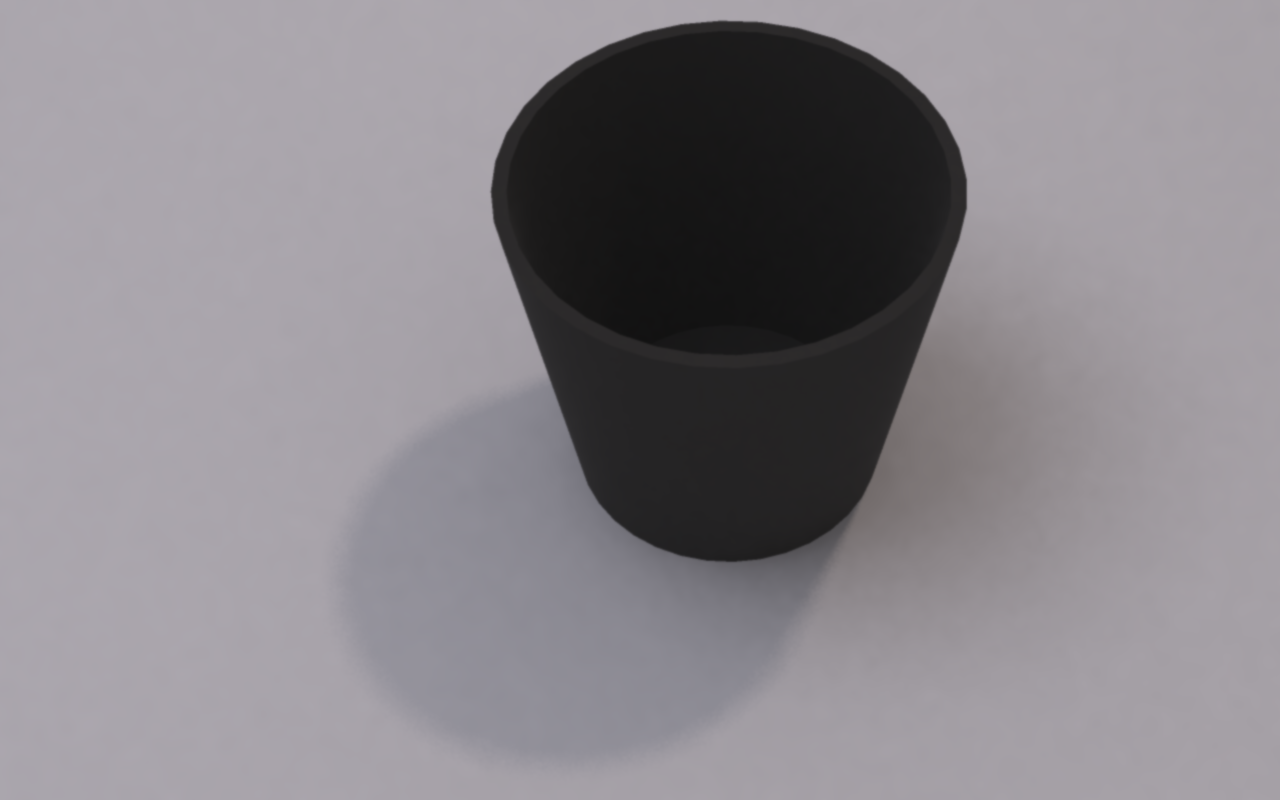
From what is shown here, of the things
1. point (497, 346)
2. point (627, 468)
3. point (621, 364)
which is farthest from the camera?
point (497, 346)

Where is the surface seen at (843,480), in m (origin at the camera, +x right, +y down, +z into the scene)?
(0.041, 0.016, 0.561)

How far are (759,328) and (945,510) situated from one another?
0.060 metres

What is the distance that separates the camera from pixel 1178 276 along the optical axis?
621mm

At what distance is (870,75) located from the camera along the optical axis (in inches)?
21.83

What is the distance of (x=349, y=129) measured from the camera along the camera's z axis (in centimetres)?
65.6

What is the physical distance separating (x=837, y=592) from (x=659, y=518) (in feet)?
0.129

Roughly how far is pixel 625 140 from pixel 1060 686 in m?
0.140

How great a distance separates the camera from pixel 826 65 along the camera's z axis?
560 millimetres

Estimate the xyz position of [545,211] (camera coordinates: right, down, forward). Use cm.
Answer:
(-1.9, -3.7, 55.9)

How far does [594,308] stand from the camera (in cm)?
58.8

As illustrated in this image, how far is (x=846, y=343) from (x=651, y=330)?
0.102m

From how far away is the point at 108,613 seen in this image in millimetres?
571

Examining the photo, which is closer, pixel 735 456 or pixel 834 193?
pixel 735 456

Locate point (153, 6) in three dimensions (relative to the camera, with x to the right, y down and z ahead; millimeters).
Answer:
(-118, -96, 684)

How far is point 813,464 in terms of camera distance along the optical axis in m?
0.546

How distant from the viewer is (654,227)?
0.589 meters

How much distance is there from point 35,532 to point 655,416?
143 mm

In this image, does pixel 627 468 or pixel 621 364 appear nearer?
pixel 621 364

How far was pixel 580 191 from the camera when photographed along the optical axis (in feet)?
1.868

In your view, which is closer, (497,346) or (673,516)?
(673,516)

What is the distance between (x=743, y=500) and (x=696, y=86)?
0.280ft

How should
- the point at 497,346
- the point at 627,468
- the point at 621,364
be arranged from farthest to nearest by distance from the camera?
1. the point at 497,346
2. the point at 627,468
3. the point at 621,364
